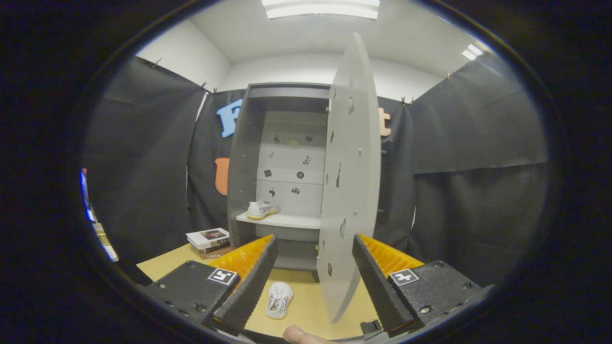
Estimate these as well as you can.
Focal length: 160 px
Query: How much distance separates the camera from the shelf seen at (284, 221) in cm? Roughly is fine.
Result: ~55cm.
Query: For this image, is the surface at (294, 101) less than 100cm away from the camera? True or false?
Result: True.
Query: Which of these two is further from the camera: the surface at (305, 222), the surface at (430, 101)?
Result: The surface at (430, 101).
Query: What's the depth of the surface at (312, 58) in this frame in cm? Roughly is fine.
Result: ~128cm.
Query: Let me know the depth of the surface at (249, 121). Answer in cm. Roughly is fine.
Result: ~60cm.
